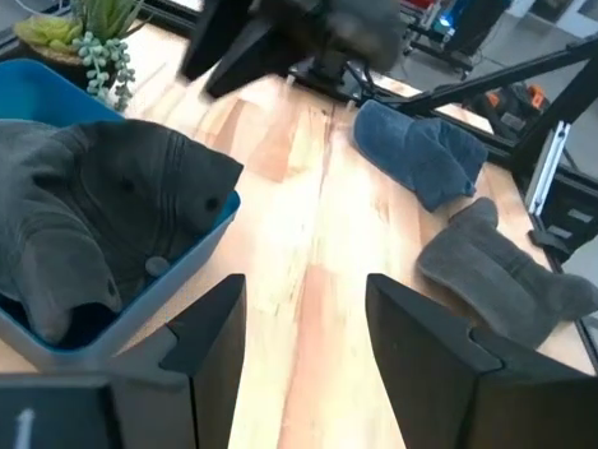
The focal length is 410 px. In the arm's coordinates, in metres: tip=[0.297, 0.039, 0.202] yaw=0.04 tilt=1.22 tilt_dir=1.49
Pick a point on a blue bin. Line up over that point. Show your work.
Blue bin: pixel (14, 89)
Where the gripper would land: below the picture
Gap right in the picture ~ -0.224 m
Gap up in the picture ~ 0.312 m
Picture right, in the arm's axes = (cos(yaw), sin(yaw)) = (cos(0.04), sin(0.04)) = (0.999, 0.040)
Picture up, in the arm's axes = (-sin(yaw), cos(yaw)) = (-0.040, 0.999)
Move = gap right * picture right + gap up * picture up = -0.224 * (0.999, 0.040) + 0.312 * (-0.040, 0.999) = (-0.236, 0.303) m
Target = tip + move = (0.297, 0.039) + (-0.236, 0.303) = (0.061, 0.342) m
Length of the move = sqrt((-0.236)**2 + 0.303**2) = 0.384 m
Already lined up (within 0.02 m)? 0.384 >= 0.02, so no
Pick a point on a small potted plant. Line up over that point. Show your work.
Small potted plant: pixel (73, 41)
Where the gripper would land: below the picture
Gap right in the picture ~ -0.188 m
Gap up in the picture ~ 0.367 m
Picture right, in the arm's axes = (cos(yaw), sin(yaw)) = (cos(0.04), sin(0.04)) = (0.999, 0.040)
Picture up, in the arm's axes = (-sin(yaw), cos(yaw)) = (-0.040, 0.999)
Move = gap right * picture right + gap up * picture up = -0.188 * (0.999, 0.040) + 0.367 * (-0.040, 0.999) = (-0.202, 0.359) m
Target = tip + move = (0.297, 0.039) + (-0.202, 0.359) = (0.095, 0.398) m
Length of the move = sqrt((-0.202)**2 + 0.359**2) = 0.412 m
Already lined up (within 0.02 m)? 0.412 >= 0.02, so no
